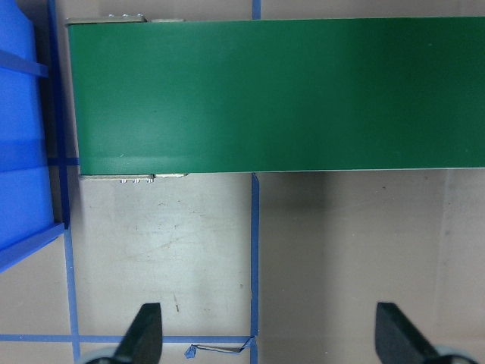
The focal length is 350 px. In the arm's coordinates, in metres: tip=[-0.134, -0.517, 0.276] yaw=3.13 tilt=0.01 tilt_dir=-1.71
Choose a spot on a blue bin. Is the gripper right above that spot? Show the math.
Blue bin: pixel (27, 227)
Where the gripper would land: (255, 206)
Error right in the image ≈ -0.252 m
Error up in the image ≈ -0.008 m
Image right, in the arm's axes = (cos(yaw), sin(yaw)) = (cos(3.13), sin(3.13)) = (-1.000, 0.012)
Image up, in the arm's axes = (-sin(yaw), cos(yaw)) = (-0.012, -1.000)
Move = error right × image right + error up × image up = -0.252 × (-1.000, 0.012) + (-0.008) × (-0.012, -1.000) = (0.252, 0.005) m
Goal = tip + move = (-0.134, -0.517) + (0.252, 0.005) = (0.118, -0.512) m
Distance to move = √(0.252² + 0.005²) = 0.252 m
Lined up (within 0.02 m)? 0.252 ≥ 0.02, so no
